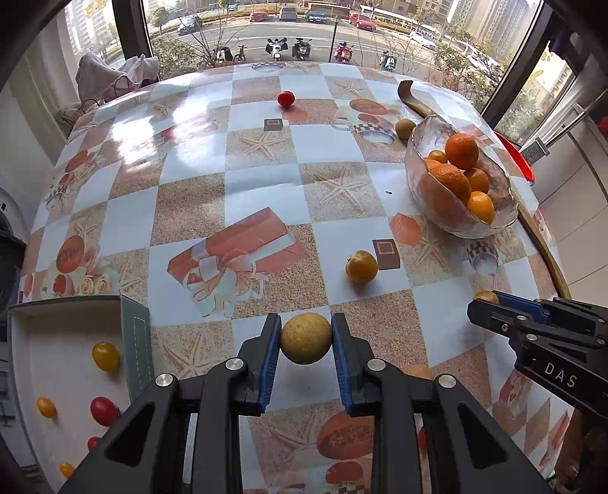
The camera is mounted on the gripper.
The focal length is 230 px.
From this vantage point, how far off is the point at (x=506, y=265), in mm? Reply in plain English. About 184 mm from the camera.
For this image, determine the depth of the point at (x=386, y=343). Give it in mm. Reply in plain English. Somewhere near 149 mm.
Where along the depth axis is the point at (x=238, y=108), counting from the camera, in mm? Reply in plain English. Its depth is about 229 mm.
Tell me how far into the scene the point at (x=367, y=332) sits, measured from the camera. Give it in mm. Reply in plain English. About 151 mm.
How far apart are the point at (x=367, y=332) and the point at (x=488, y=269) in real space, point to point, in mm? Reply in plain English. That's roughly 146 mm.
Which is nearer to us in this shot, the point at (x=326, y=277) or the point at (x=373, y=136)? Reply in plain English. The point at (x=326, y=277) is closest.
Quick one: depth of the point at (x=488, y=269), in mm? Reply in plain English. Depth: 179 mm.
